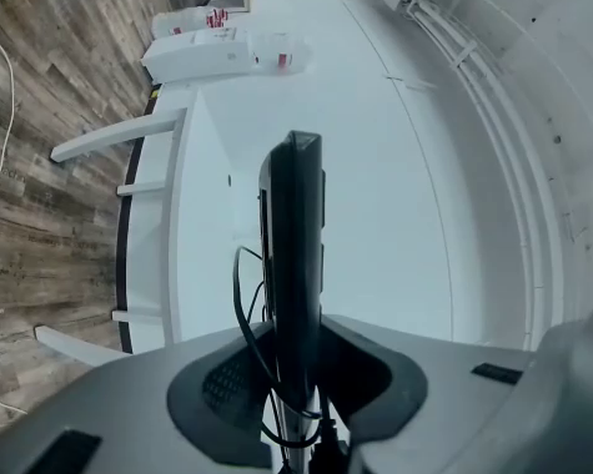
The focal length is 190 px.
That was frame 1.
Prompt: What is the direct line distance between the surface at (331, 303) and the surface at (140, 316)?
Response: about 111.5 cm

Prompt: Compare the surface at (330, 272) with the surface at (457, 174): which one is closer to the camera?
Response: the surface at (330, 272)

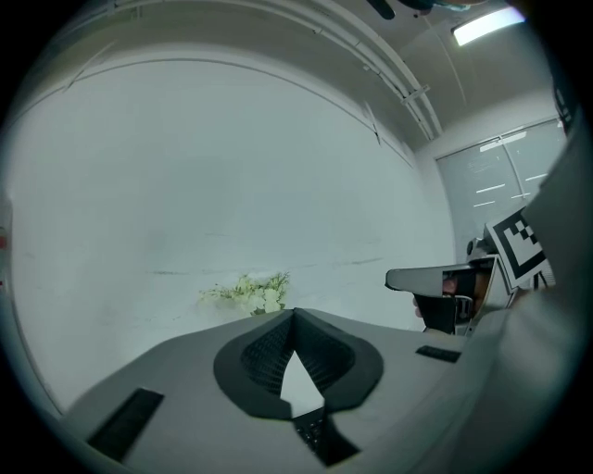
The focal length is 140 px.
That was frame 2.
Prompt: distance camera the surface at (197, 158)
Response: about 38.3 cm

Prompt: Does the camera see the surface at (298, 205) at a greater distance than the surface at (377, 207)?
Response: no

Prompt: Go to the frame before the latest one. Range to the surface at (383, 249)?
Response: about 110.9 cm

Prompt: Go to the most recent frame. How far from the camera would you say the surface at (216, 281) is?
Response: about 37.6 cm

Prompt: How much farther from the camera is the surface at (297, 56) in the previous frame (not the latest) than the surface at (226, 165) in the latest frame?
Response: 70.3 cm

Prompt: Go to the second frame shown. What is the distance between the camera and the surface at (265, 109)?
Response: about 52.7 cm

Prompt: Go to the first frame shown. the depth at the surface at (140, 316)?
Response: about 88.0 cm

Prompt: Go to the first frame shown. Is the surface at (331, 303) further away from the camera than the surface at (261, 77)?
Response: no

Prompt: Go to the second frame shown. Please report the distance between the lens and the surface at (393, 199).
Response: about 93.9 cm

